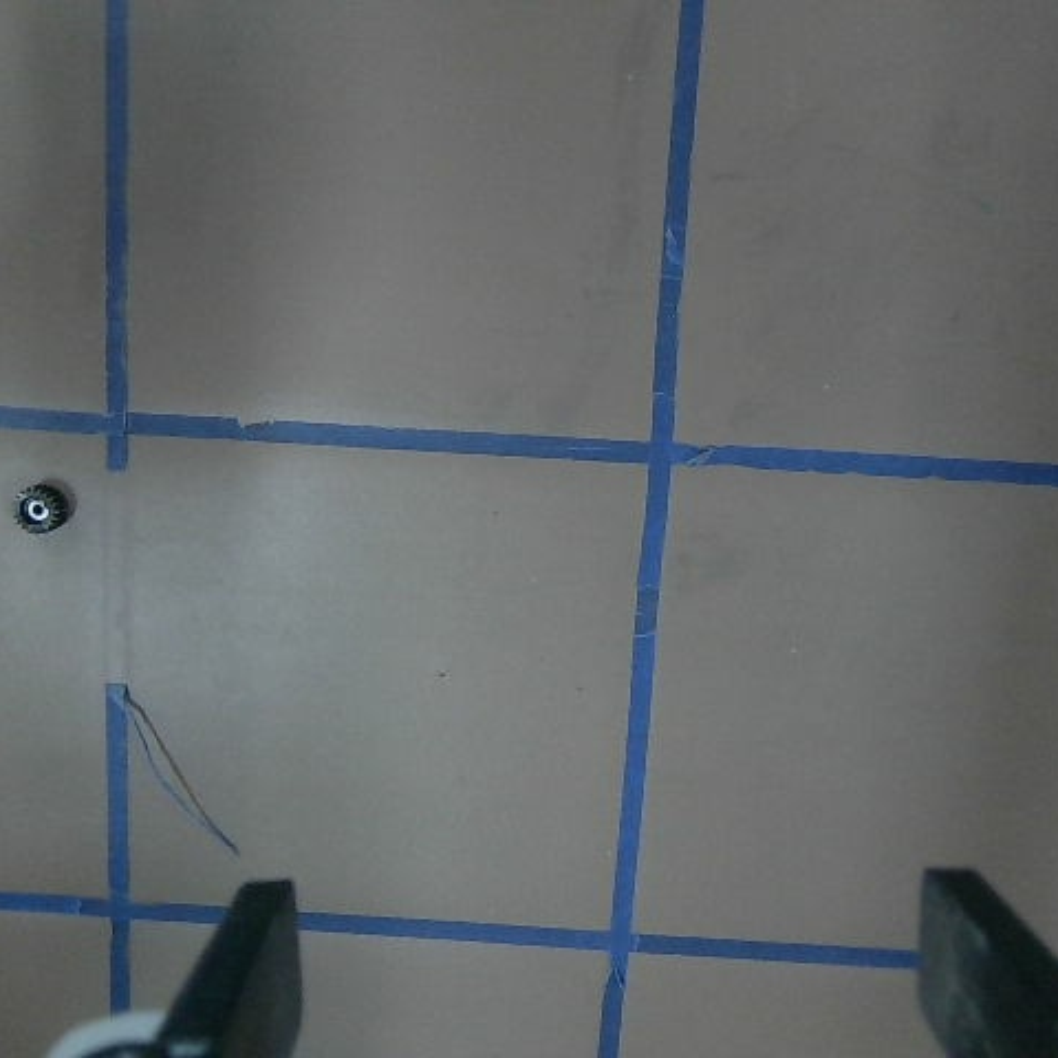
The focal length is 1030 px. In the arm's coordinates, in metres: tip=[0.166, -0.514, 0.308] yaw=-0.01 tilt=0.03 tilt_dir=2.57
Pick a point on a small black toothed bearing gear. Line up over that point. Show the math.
Small black toothed bearing gear: at (45, 508)
Going straight down, the gripper lands at: (571, 589)
Error right in the image: about -0.237 m
Error up in the image: about 0.044 m
Image right, in the arm's axes = (cos(yaw), sin(yaw)) = (cos(-0.01), sin(-0.01)) = (1.000, -0.010)
Image up, in the arm's axes = (-sin(yaw), cos(yaw)) = (0.010, 1.000)
Move = error right * image right + error up * image up = -0.237 * (1.000, -0.010) + 0.044 * (0.010, 1.000) = (-0.237, 0.046) m
New position = tip + move = (0.166, -0.514) + (-0.237, 0.046) = (-0.071, -0.468) m
Distance to move = sqrt((-0.237)^2 + 0.046^2) = 0.241 m
Already lined up (within 0.02 m)? 0.241 >= 0.02, so no
